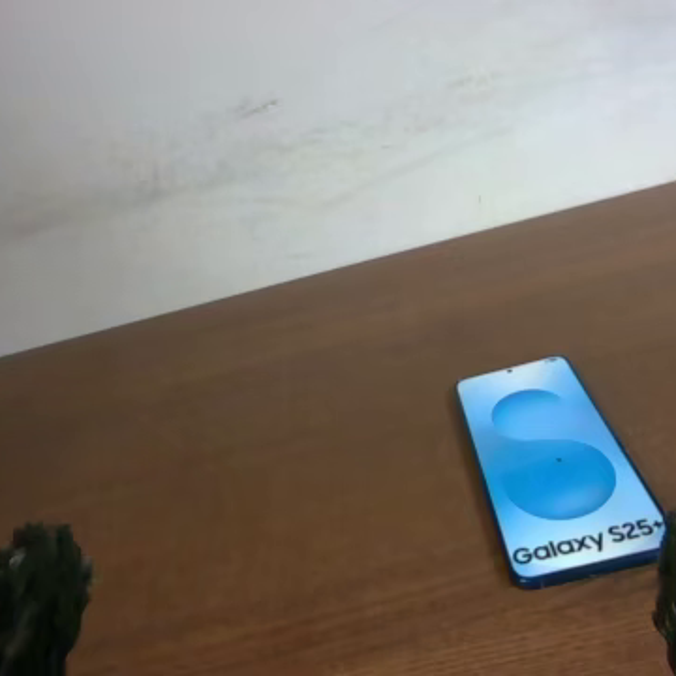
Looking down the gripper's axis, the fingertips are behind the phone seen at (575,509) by 6 in.
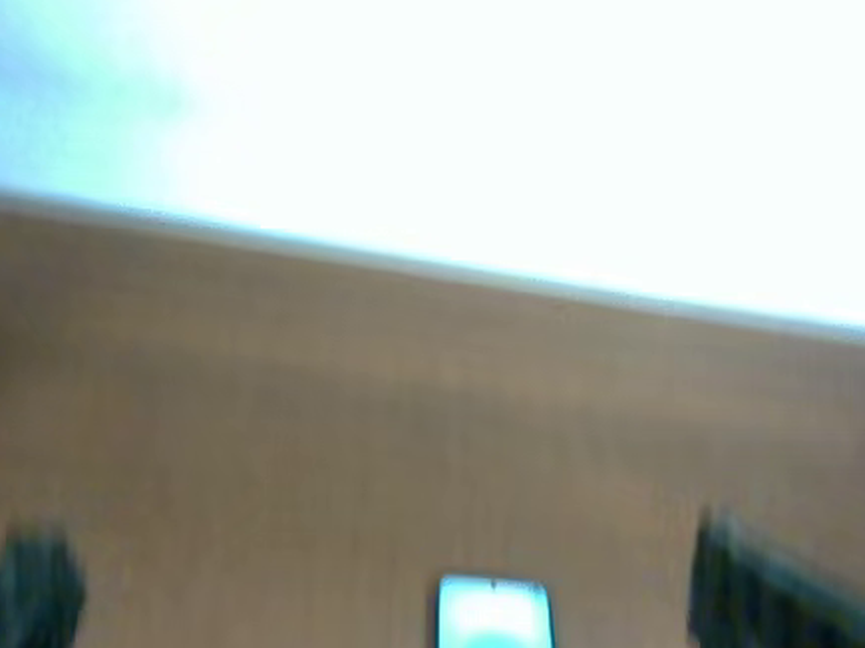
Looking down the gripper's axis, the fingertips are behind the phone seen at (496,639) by 8 in.
